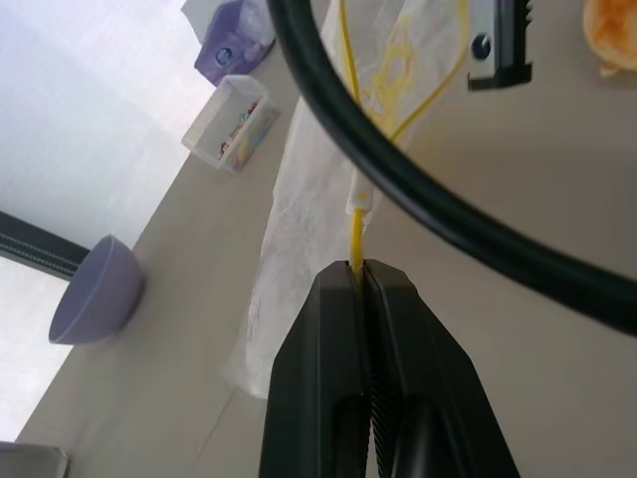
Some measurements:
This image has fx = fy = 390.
From the lens, the spot at x=75, y=26 is about 663 millimeters away.
The distance between the lens and the spot at x=371, y=140 is 74 millimeters.
Of the spot at x=117, y=39 and the spot at x=581, y=70, the camera is closer to the spot at x=581, y=70.
Along the depth axis, the spot at x=132, y=203 lies beyond the spot at x=251, y=38 by 232 millimeters.
Seen from the camera, the spot at x=111, y=433 lies at a depth of 352 millimeters.
Between the spot at x=581, y=70 and the spot at x=132, y=203, the distance is 781 millimeters.
